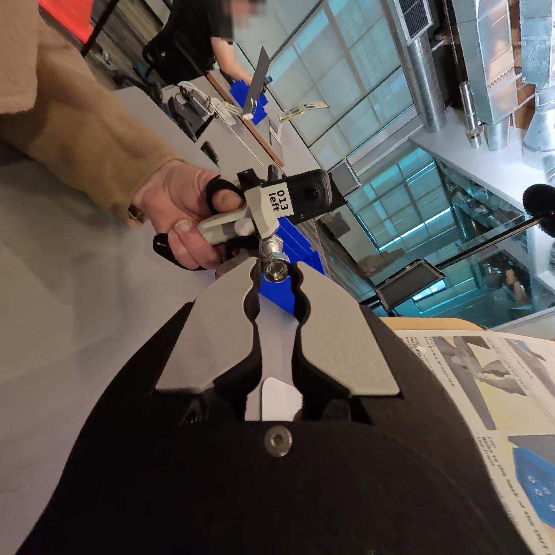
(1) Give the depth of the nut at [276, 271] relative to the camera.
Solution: Approx. 137 millimetres
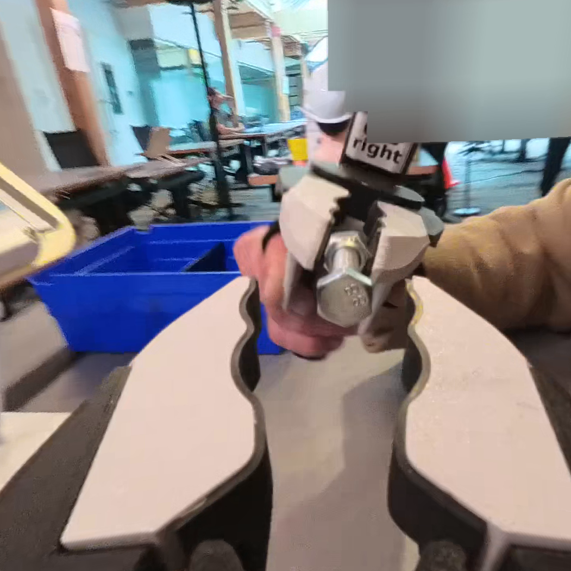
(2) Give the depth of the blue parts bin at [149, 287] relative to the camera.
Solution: Approx. 475 millimetres
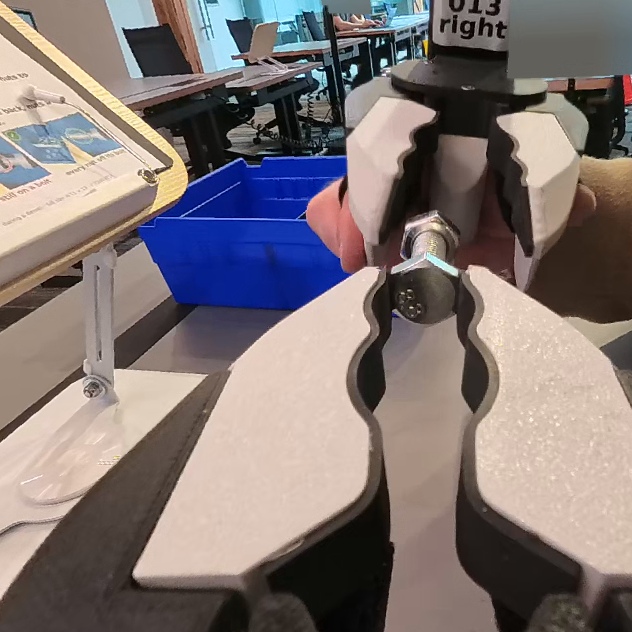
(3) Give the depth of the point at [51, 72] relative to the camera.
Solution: Approx. 420 millimetres
